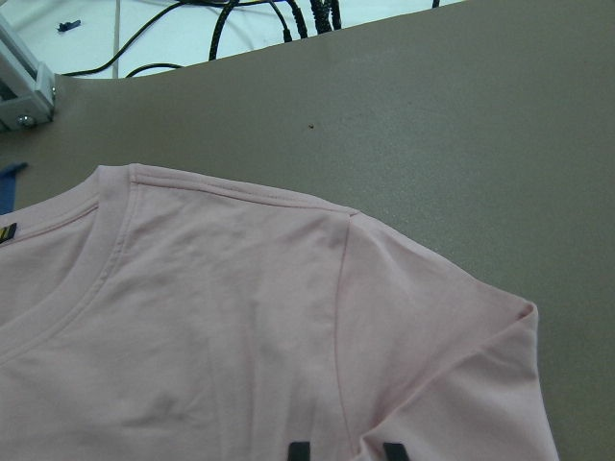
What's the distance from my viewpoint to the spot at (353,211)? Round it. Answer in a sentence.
Measured from the camera, the spot at (353,211) is 9 inches away.
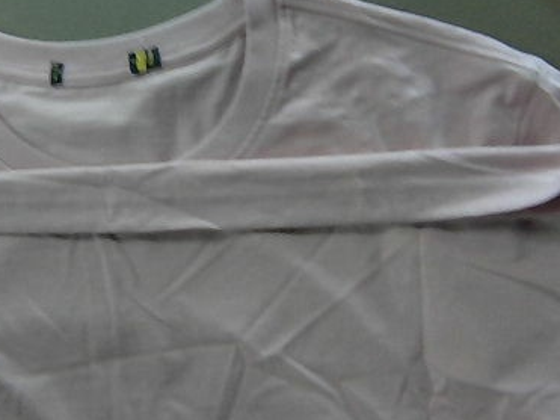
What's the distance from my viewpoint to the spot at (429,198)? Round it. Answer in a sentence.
Measured from the camera, the spot at (429,198) is 13 inches away.
